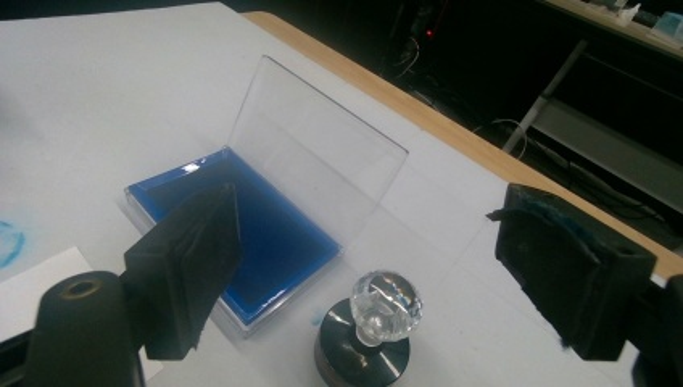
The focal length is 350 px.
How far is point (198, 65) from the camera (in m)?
0.410
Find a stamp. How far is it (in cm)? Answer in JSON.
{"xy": [363, 345], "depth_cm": 18.6}
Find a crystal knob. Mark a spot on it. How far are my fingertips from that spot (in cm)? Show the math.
Where the fingertips would meet: pixel (368, 213), depth ≈ 11.2 cm
Crystal knob: pixel (387, 300), depth ≈ 16.1 cm
Ahead = object depth − fingertip depth = 16.1 − 11.2 = 4.9 cm
Right of the fingertips ≈ 1.3 cm
Down from the fingertips ≈ 4.3 cm
Straight-line distance = √(ahead² + right² + down²) = √(4.9² + 1.3² + 4.3²) = 6.6 cm
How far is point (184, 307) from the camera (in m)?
0.067
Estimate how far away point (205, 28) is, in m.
0.482
